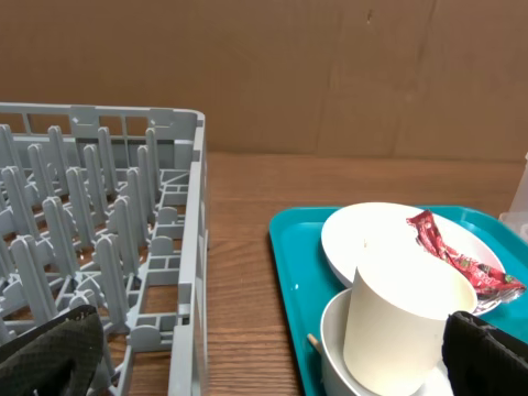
**On which side should I place a label so it stays clear of the red wrapper, right or left?**
left

**Suppose the image is mirrored so that its left and right trade places. Is the red wrapper then on the left or right side?**
left

